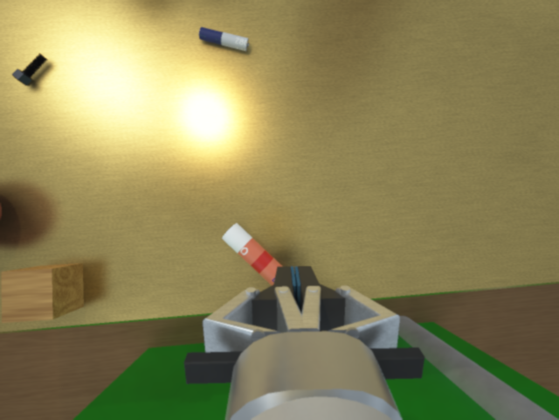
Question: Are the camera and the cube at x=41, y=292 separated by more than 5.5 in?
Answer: yes

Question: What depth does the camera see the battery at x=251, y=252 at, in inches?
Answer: 10.2

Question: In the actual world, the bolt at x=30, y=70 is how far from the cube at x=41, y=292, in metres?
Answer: 0.194

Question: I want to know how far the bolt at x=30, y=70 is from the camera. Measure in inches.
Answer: 10.9

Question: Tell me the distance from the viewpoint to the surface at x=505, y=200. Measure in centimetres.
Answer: 28.3

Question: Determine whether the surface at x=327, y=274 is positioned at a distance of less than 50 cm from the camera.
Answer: yes

